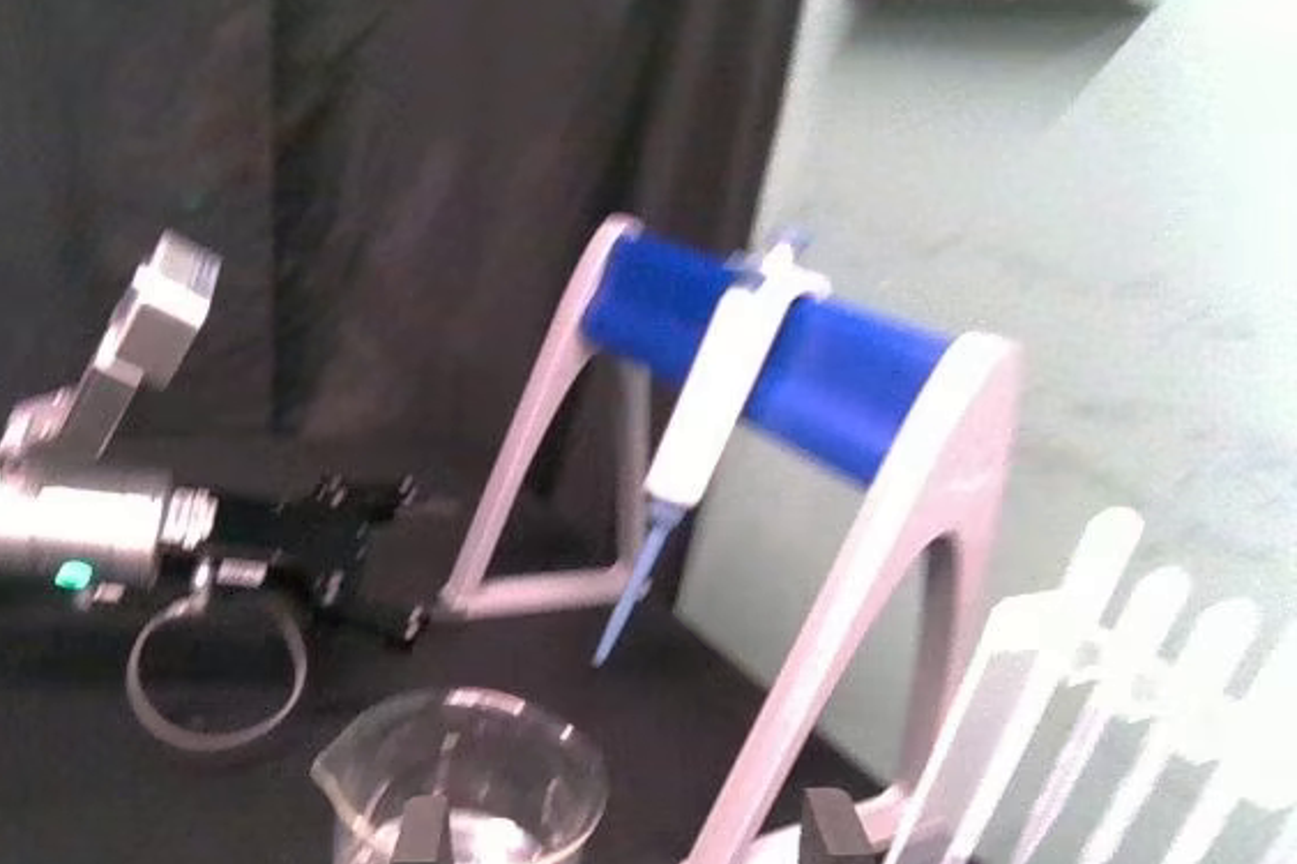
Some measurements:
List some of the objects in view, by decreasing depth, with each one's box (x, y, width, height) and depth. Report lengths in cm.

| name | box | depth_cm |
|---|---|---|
| clear plastic pipette tip | [592, 500, 95, 168] | 46.0 |
| white and blue pipette | [592, 237, 237, 429] | 42.5 |

